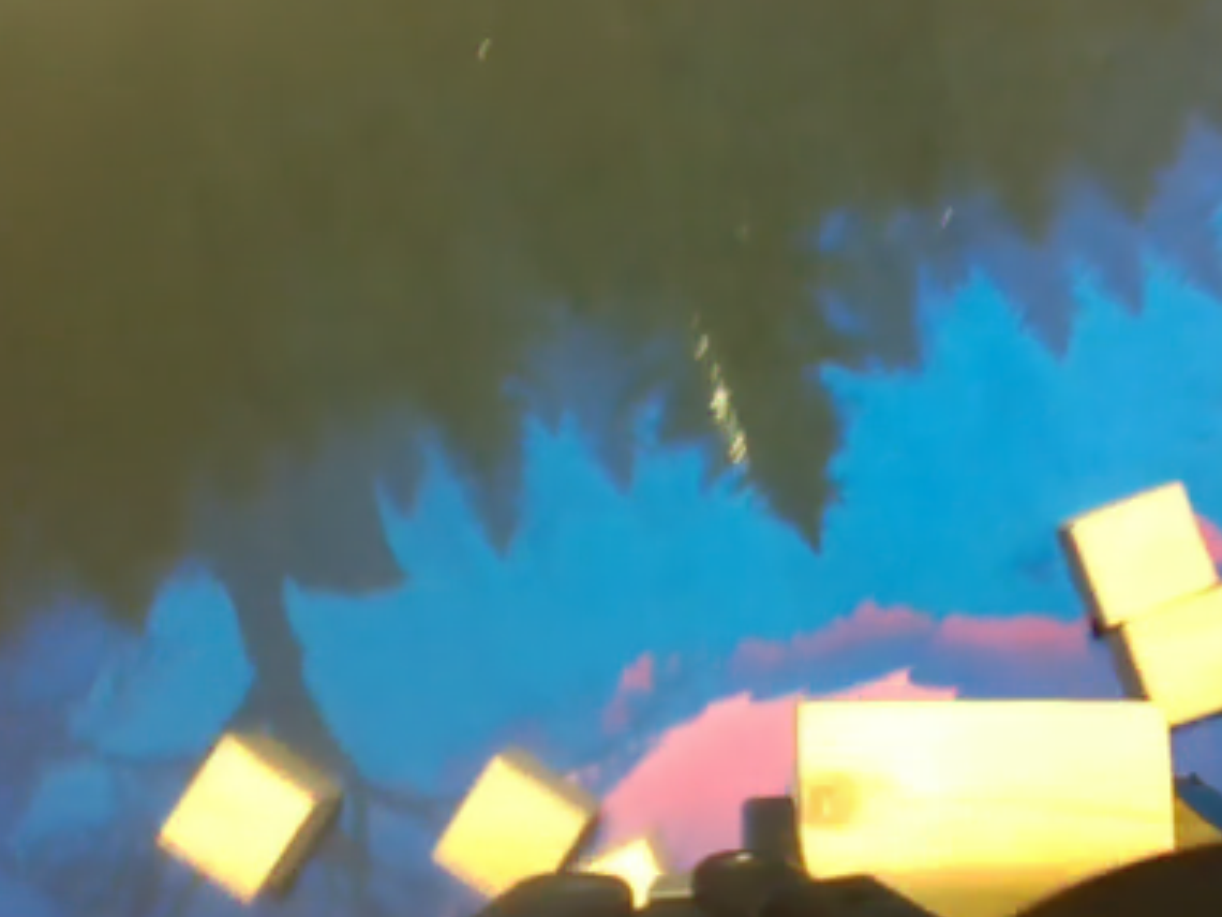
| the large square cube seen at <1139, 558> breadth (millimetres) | 34 |
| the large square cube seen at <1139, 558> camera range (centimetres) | 38.7 |
